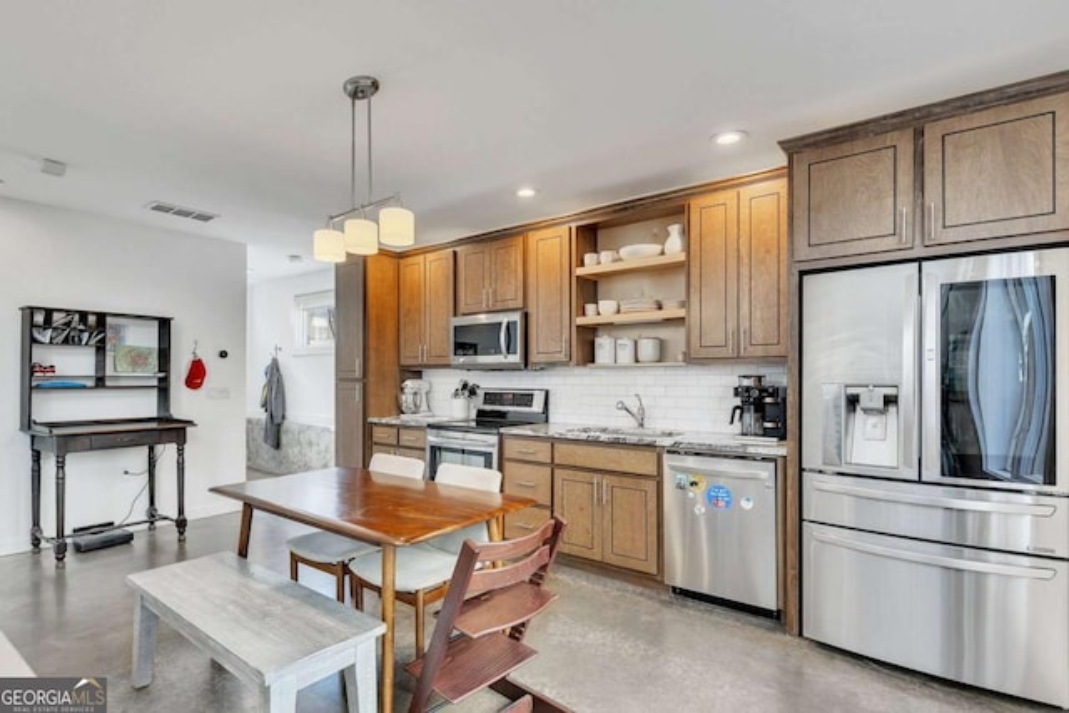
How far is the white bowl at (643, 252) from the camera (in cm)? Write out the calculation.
Edge pixels: (618, 253), (663, 248)
Actual span ≈ 30.0 cm
Apparent span = sqrt((663 - 618)^2 + (253 - 248)^2) = 45 px
Focal length ≈ 560 px
Depth = focal length * actual span / apparent span = 560 * 30.0 / 45 = 373.3 cm
